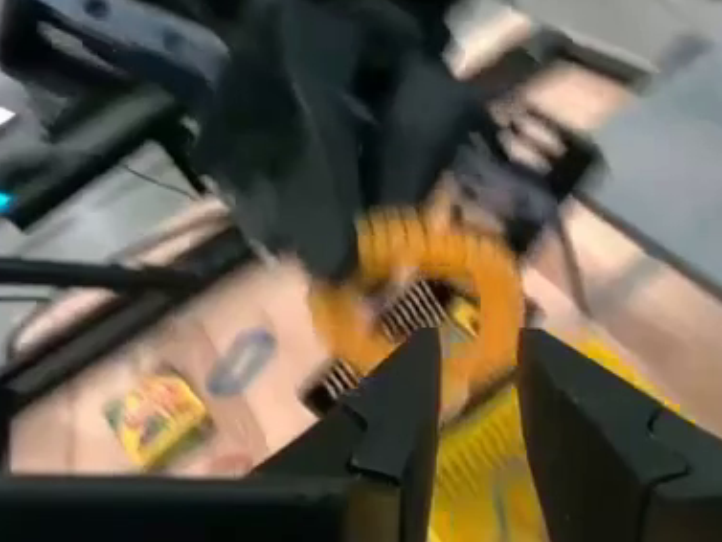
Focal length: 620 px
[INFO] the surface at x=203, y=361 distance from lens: 0.617 metres.
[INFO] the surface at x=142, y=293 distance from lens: 0.706 metres.
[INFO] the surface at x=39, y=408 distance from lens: 0.670 metres.
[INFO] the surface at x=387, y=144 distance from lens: 0.162 metres.
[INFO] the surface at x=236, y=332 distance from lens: 0.626 metres.
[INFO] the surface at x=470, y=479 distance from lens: 0.396 metres.
